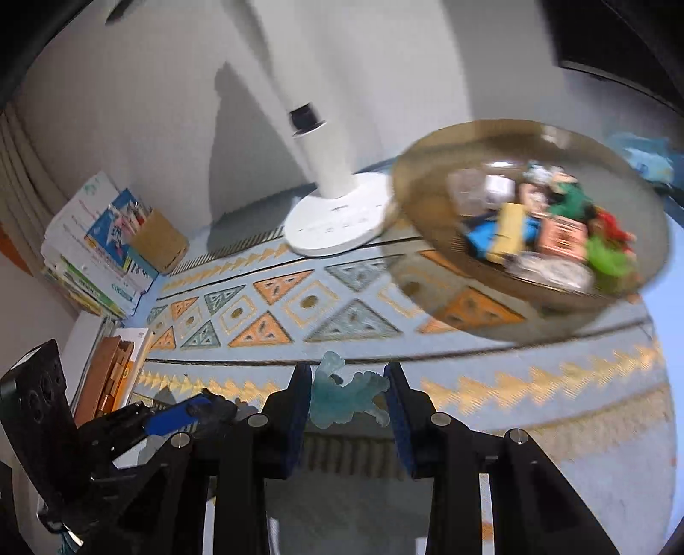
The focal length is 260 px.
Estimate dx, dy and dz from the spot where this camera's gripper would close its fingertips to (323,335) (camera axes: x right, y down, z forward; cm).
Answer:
(-2.0, -0.7, 10.2)

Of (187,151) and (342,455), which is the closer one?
(342,455)

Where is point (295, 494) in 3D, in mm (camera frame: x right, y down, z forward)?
(-36, 141, 153)

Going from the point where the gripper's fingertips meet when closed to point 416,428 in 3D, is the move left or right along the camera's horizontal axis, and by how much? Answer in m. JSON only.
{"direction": "right", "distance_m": 0.021}

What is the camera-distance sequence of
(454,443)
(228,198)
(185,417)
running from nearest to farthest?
1. (454,443)
2. (185,417)
3. (228,198)

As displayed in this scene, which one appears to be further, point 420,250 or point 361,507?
point 420,250

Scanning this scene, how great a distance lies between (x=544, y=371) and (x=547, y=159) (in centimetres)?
26.3

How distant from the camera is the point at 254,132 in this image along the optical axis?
0.330 meters

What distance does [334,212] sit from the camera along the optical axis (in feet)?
1.024

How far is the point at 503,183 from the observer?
0.216 m

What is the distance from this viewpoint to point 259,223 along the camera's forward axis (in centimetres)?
41.2

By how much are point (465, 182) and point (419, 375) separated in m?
0.190

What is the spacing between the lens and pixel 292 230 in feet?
1.060

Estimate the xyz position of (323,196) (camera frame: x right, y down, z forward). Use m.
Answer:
(-0.028, -0.144, 0.337)

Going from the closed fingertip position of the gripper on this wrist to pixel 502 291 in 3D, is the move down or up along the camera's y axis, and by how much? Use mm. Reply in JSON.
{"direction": "up", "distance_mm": 43}

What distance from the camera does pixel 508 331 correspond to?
0.167 m

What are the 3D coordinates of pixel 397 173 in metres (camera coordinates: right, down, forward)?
(0.048, -0.117, 0.217)

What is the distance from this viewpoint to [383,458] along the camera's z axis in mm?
151

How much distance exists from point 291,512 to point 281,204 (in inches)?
17.00

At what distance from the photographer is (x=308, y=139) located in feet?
0.866

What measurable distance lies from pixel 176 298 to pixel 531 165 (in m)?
0.552

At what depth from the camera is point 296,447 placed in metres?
0.076

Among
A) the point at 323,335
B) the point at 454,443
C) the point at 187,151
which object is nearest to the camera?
the point at 454,443

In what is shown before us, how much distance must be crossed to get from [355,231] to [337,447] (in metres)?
0.208

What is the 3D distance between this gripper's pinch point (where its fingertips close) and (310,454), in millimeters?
90

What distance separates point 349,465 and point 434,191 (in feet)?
0.868

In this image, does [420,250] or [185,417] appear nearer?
[185,417]
